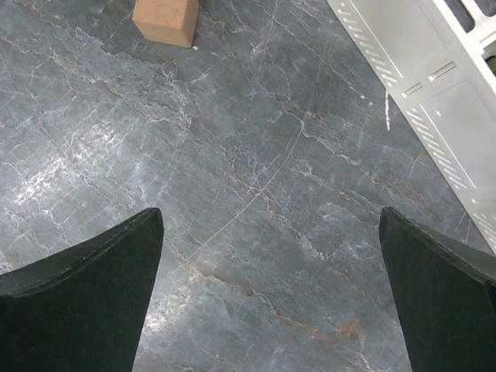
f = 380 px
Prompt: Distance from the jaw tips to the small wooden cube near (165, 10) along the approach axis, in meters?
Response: Around 0.130 m to go.

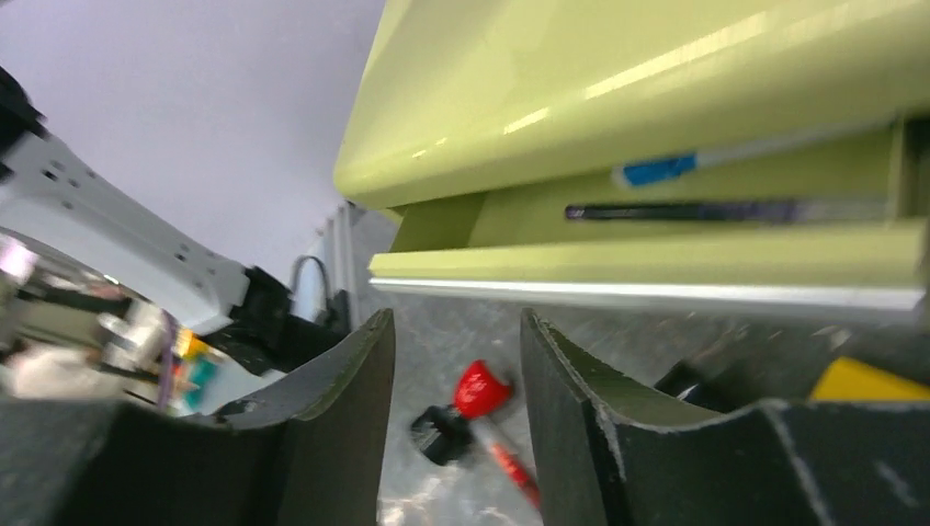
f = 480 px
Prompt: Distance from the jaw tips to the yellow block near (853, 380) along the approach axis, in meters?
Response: Around 0.007 m to go.

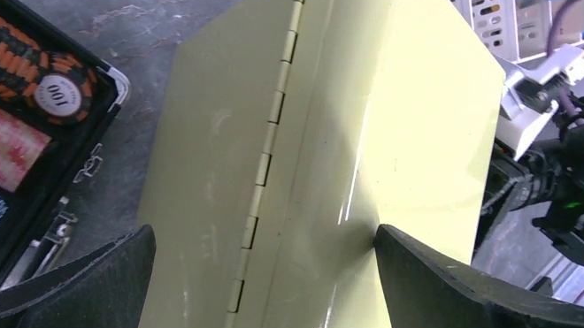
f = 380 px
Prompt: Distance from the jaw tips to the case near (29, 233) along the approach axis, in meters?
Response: Around 0.041 m to go.

